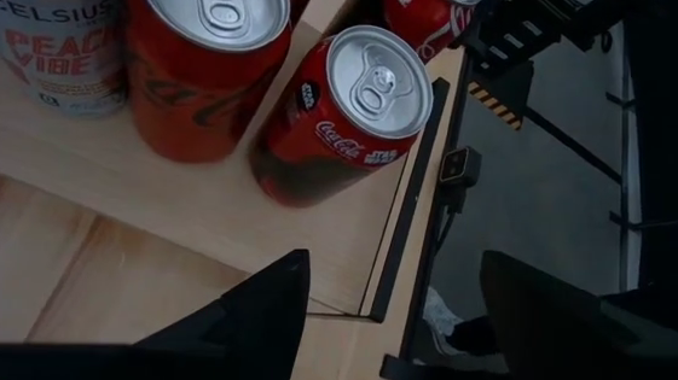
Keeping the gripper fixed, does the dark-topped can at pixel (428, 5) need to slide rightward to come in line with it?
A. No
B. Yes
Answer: A
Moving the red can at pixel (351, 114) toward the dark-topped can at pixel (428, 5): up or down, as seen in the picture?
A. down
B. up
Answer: B
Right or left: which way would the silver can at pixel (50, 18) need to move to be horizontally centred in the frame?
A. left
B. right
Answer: B
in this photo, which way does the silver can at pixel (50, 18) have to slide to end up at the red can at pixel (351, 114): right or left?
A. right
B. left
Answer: A
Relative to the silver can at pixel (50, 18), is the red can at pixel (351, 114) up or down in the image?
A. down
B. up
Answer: A
